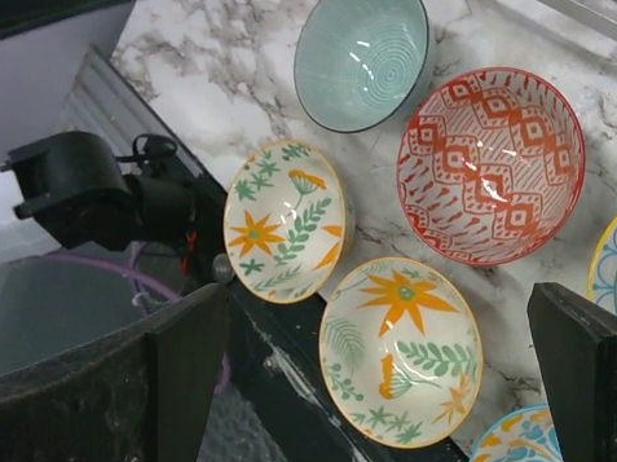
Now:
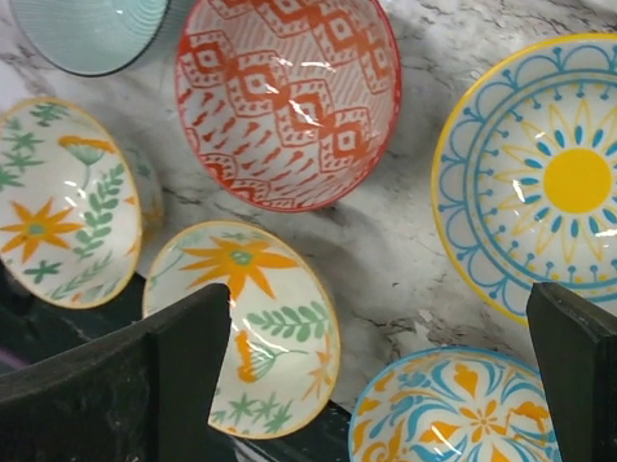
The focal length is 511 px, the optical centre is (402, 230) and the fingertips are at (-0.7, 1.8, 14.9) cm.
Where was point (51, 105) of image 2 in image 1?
[299, 146]
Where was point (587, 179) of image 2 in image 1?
out of view
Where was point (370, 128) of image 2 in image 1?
[541, 212]
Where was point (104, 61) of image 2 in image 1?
[342, 121]
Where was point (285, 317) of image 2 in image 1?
[428, 352]
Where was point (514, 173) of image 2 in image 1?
out of view
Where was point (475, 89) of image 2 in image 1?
out of view
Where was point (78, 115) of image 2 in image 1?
[315, 157]
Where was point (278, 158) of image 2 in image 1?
[459, 220]
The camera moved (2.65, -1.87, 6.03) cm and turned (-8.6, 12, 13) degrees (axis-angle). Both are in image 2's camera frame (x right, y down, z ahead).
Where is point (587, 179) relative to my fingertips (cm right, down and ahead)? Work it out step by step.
Match in image 1: out of view, so can't triangulate
Depth by eye ≈ 24.5 cm
Right of the camera = (x − centre x) × depth / focal length = (587 − 402) × 24.5 / 511 = 8.9 cm
Down from the camera = (y − centre y) × depth / focal length = (179 − 230) × 24.5 / 511 = -2.4 cm
From the fingertips = (right, down, depth) − fingertips = (8.9, -2.4, 24.5) − (-0.7, 1.8, 14.9) = (9.6, -4.2, 9.6) cm
If I closed now, would that point be between the fingertips? no
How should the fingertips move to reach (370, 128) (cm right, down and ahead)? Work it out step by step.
Match in image 1: (541, 212)
Lens distortion: small
Corrected for the turn = (541, 212) rotated by (8.6, -12, -13) degrees = (417, 118)
Shift in x = 417 − 370 = 47 px
Pixels from centre = 417 − 402 = 15 px
Depth = (focal length × move right − pixels from centre × move ahead) / shift = (511 × 2.65 − 15 × 6.03) / 47 = (1354.15 − 90.45) / 47 = 1263.7 / 47 = 26.9 cm
Right of the camera = (x − centre x) × depth / focal length = (370 − 402) × 26.9 / 511 = -1.7 cm
Down from the camera = (y − centre y) × depth / focal length = (128 − 230) × 26.9 / 511 = -5.4 cm
From the fingertips = (right, down, depth) − fingertips = (-1.7, -5.4, 26.9) − (-0.7, 1.8, 14.9) = (-1.0, -7.2, 12.0) cm
If I closed now, would that point be between the fingertips? no
